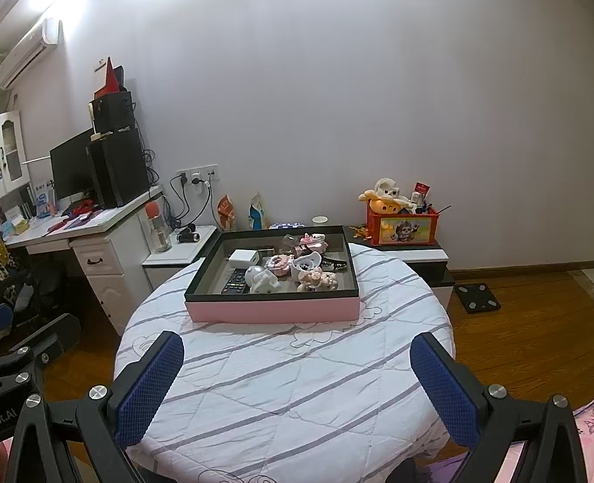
- What's the camera's distance to the low cabinet at (177, 251)?
[1] 50.2 in
[2] 109.1 in
- [1] 50.2 in
- What's the camera's distance to the orange toy crate at (401, 224)?
[1] 82.9 in
[2] 46.5 in
- [2] 46.5 in
- What's the camera's distance to the striped white cloth at (283, 378)?
[1] 7.0 in
[2] 12.6 in
- [2] 12.6 in
- What's the camera's distance to the white charger block at (243, 259)?
[1] 20.6 in
[2] 9.8 in
- [1] 20.6 in
- What's the camera's distance to the white desk at (80, 231)?
[1] 37.8 in
[2] 53.4 in
[3] 75.4 in
- [1] 37.8 in
- What's the camera's distance to the black remote at (236, 284)?
[1] 27.9 in
[2] 19.6 in
- [2] 19.6 in
